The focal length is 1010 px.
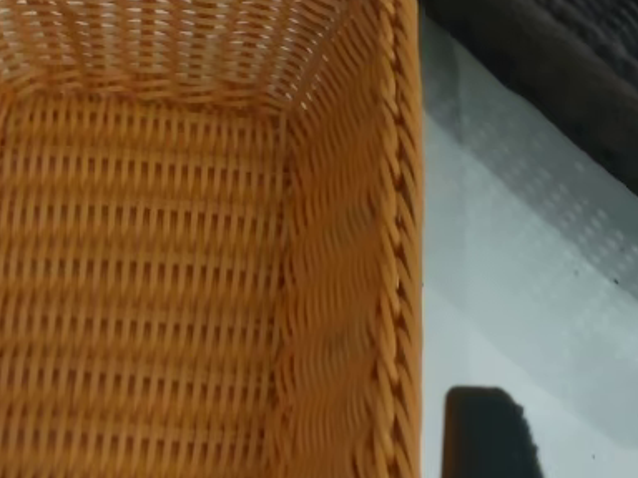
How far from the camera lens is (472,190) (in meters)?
0.470

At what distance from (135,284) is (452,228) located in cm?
14.5

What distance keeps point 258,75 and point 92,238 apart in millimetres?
103

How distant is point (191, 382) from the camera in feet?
1.304

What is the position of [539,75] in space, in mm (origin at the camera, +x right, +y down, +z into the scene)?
(100, -75, 468)

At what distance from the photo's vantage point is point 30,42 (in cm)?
43.7

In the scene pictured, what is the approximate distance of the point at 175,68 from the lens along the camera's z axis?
44.7 centimetres

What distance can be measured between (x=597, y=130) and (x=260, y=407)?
0.669 ft

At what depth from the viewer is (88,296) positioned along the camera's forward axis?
16.03 inches

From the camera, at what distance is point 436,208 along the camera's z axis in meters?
0.463

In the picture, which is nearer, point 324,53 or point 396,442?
point 396,442

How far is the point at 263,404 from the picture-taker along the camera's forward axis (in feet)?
1.307

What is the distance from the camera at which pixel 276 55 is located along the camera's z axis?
44.0 centimetres

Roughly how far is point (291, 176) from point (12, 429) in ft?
0.506

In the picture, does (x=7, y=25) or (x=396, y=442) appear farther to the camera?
(x=7, y=25)

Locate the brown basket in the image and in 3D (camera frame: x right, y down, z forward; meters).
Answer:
[128,326], at (-0.076, 0.035, 0.403)

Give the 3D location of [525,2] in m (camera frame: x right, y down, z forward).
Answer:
(0.085, -0.097, 0.420)
